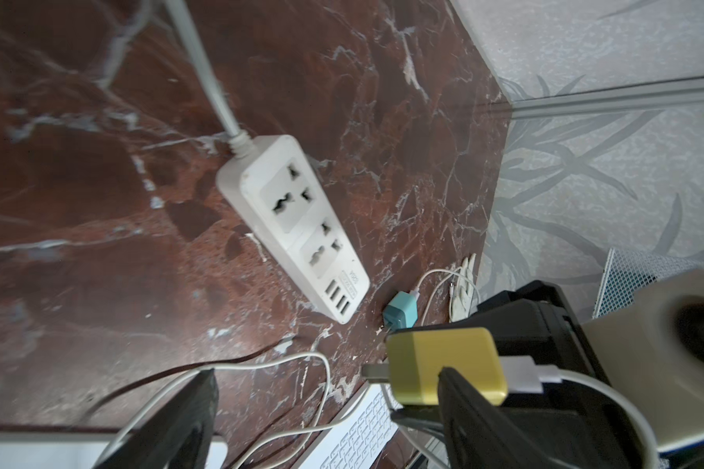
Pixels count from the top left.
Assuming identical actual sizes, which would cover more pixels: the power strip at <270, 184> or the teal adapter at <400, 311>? The power strip.
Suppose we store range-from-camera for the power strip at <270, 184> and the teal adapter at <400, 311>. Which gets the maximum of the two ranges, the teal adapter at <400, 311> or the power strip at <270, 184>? The teal adapter.
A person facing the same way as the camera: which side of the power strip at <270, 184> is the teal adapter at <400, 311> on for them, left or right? Right.
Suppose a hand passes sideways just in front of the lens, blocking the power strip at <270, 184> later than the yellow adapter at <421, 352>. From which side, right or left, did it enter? Right.
